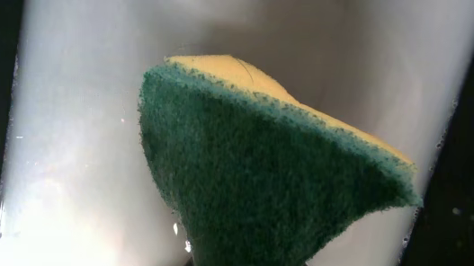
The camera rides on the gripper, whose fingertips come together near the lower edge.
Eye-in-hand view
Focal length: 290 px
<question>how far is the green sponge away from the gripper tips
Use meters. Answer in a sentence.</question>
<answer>The Euclidean distance from the gripper fingertips to the green sponge is 0.045 meters.</answer>
